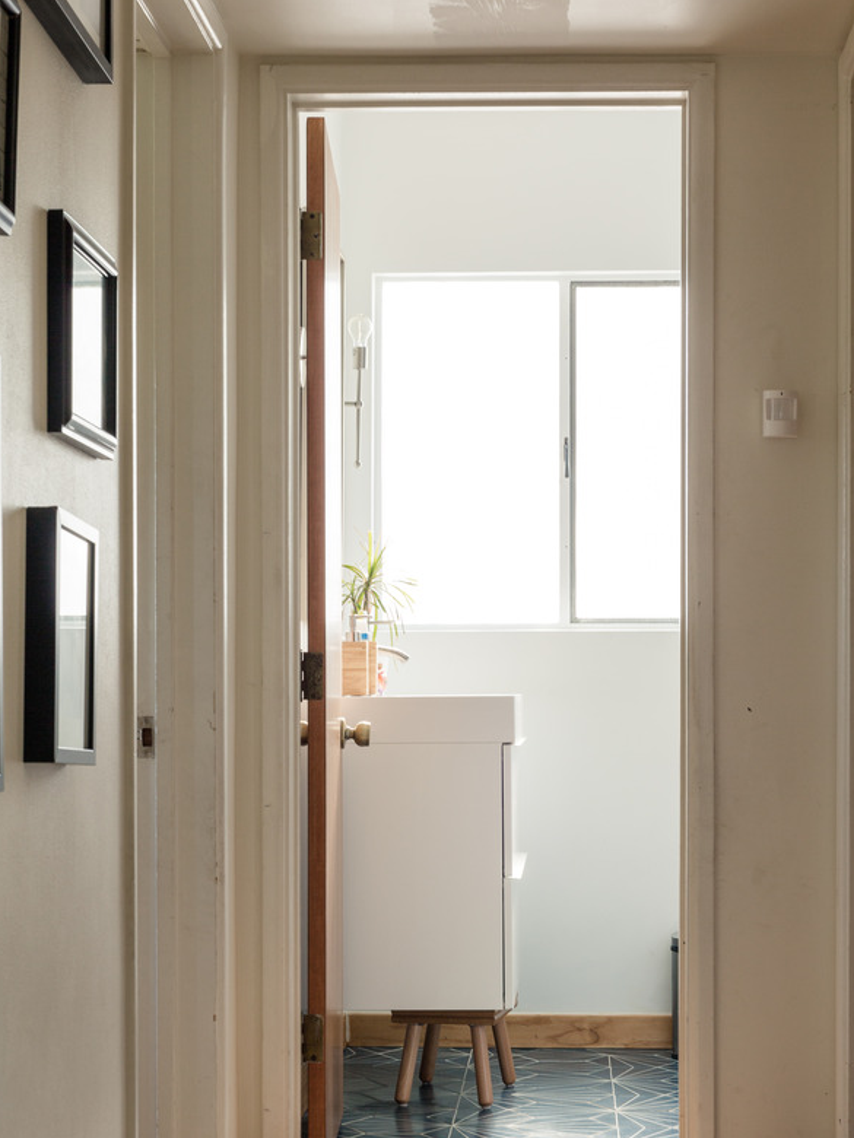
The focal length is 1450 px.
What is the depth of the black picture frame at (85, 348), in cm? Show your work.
Edge pixels: (79, 225), (79, 447)
True size ≈ 26.8 cm
Apparent size = 447 - 225 = 222 px
Depth = focal length · true size / apparent size = 1450 · 26.8 / 222 = 175.0 cm
